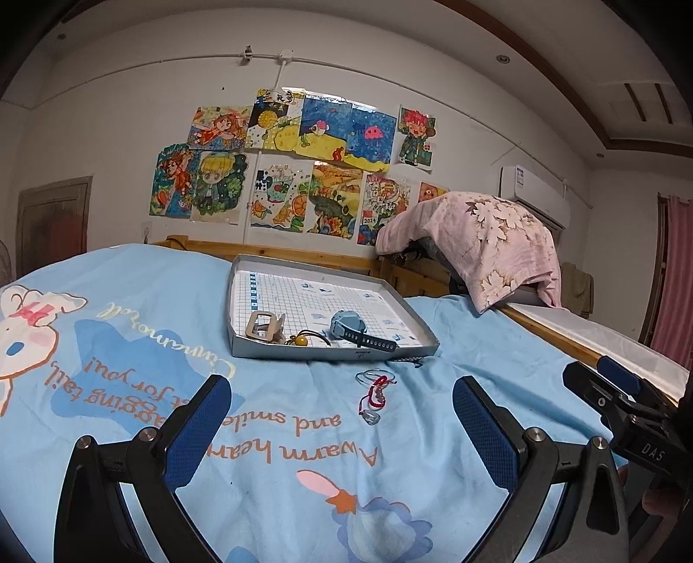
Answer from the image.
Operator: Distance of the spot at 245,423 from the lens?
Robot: Somewhere near 0.225 meters.
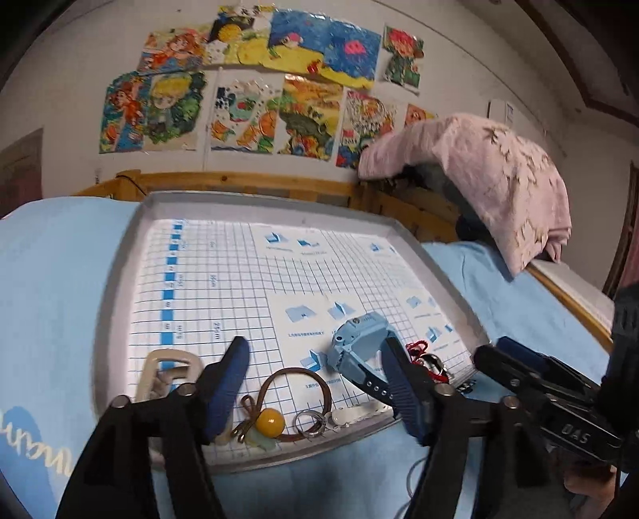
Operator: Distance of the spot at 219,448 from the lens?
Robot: Somewhere near 0.105 meters.
